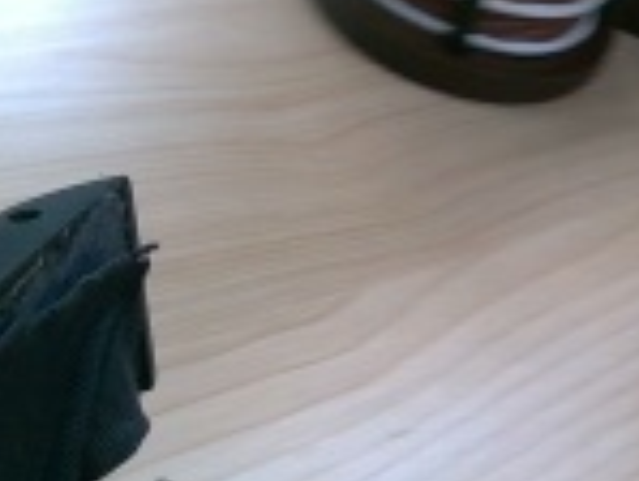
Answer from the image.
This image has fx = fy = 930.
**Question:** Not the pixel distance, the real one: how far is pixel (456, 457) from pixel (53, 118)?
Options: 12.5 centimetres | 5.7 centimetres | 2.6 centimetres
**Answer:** 12.5 centimetres

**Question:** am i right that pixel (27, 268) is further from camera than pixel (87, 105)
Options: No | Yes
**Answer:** No

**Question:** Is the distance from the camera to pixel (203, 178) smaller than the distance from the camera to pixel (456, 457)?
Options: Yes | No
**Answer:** No

